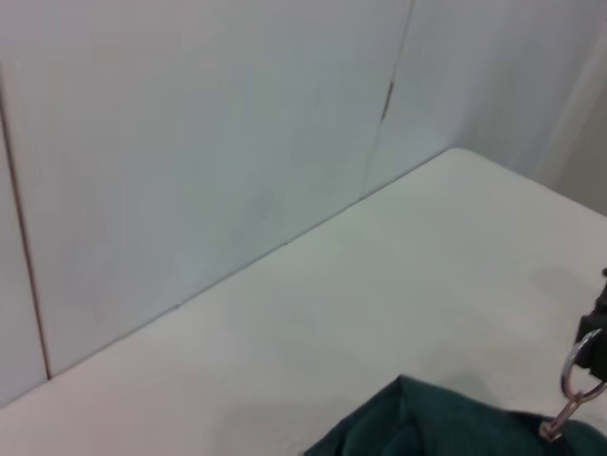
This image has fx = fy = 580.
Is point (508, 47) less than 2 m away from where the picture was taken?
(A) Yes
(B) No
(A)
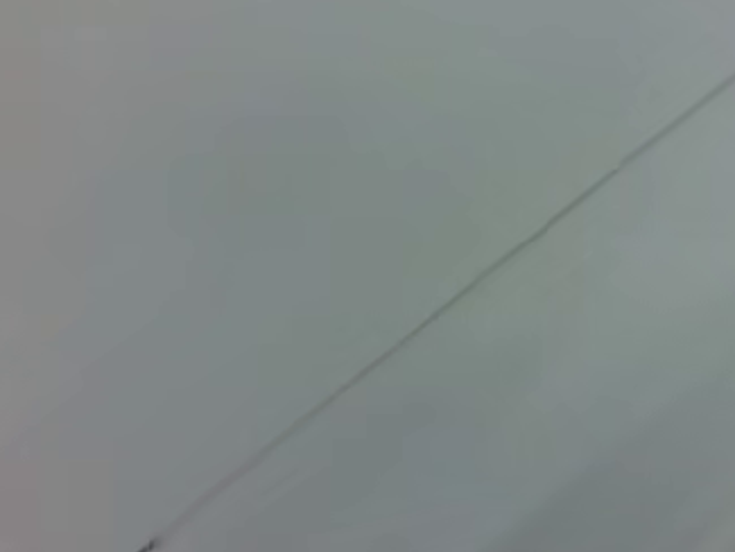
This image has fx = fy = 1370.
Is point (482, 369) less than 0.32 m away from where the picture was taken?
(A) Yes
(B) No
(B)
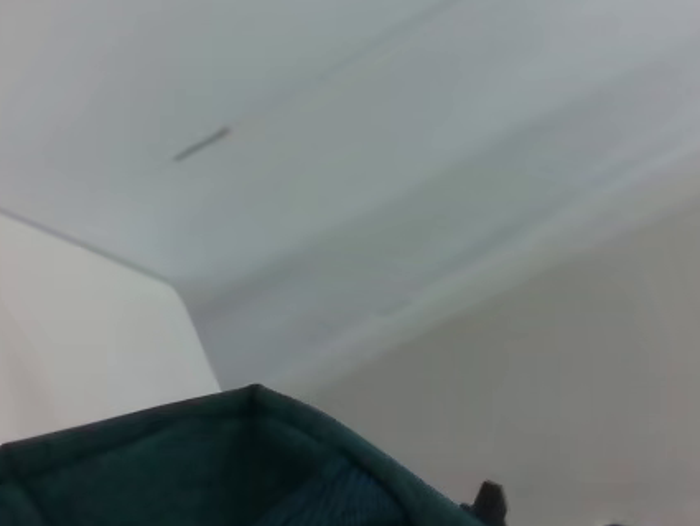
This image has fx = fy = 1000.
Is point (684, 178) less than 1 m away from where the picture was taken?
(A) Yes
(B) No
(B)
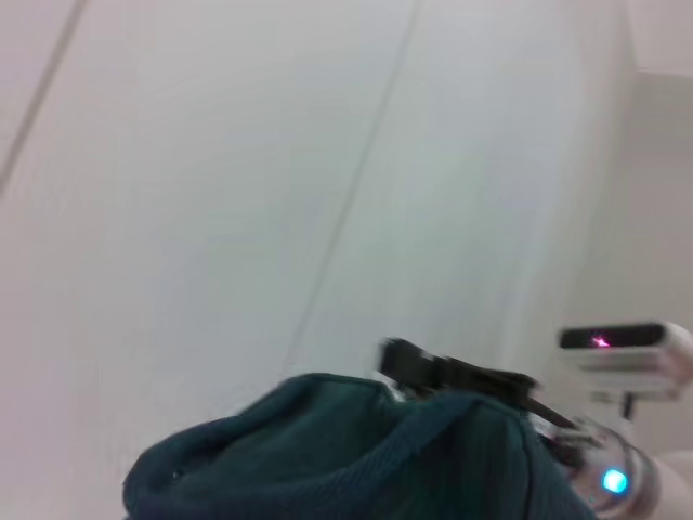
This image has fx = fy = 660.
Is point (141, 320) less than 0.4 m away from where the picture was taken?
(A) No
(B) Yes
(A)
